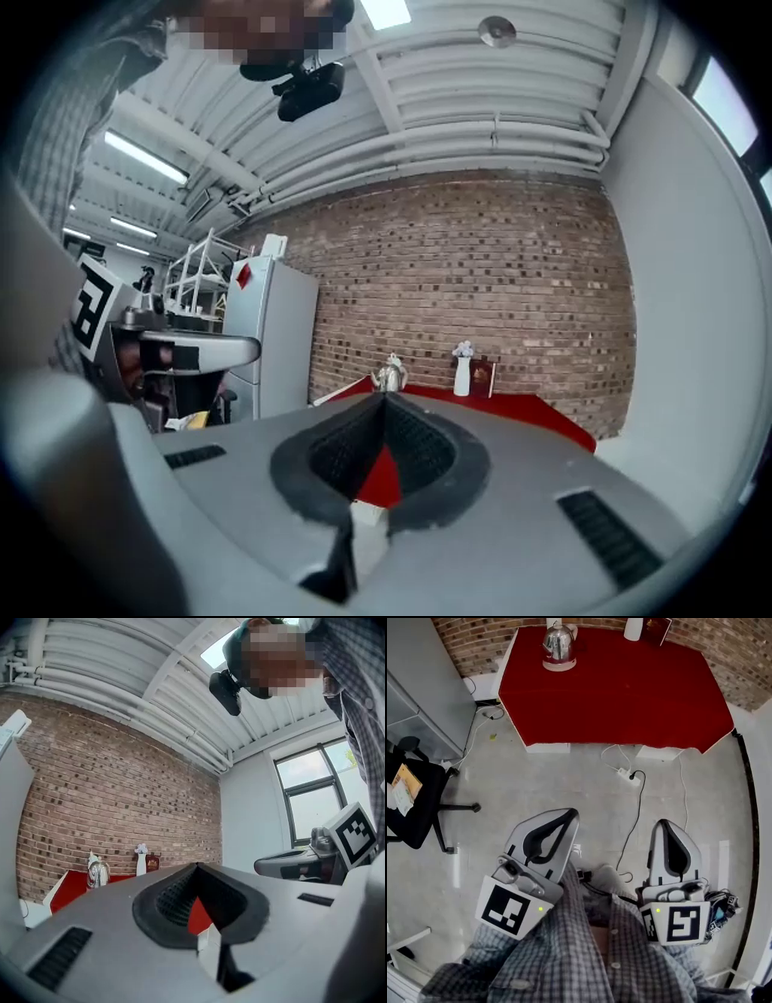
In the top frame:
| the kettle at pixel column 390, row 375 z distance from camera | 84.8 cm |
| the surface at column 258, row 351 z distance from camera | 14.4 cm |
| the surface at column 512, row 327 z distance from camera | 105.4 cm |
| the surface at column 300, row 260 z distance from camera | 174.4 cm |
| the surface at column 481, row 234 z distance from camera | 119.7 cm |
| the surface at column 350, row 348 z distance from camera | 141.3 cm |
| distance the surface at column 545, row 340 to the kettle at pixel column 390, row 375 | 104.3 cm |
